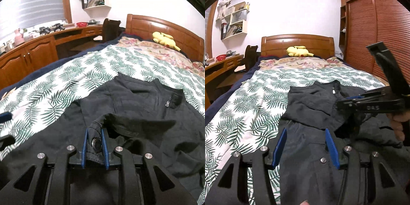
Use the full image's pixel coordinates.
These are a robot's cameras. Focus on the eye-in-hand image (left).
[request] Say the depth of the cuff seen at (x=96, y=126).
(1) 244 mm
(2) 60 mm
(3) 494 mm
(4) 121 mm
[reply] (4) 121 mm
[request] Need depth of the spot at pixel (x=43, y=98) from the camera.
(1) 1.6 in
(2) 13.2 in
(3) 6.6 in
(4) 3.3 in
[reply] (2) 13.2 in
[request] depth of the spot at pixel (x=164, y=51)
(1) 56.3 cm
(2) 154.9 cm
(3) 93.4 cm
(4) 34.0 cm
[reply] (3) 93.4 cm
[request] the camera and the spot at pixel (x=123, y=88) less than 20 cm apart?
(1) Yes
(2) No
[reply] (2) No
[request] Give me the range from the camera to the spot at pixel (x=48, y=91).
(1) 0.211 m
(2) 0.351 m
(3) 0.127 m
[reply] (2) 0.351 m
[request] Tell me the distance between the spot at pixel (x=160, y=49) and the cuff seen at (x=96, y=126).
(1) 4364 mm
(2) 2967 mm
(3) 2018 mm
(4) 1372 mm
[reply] (4) 1372 mm
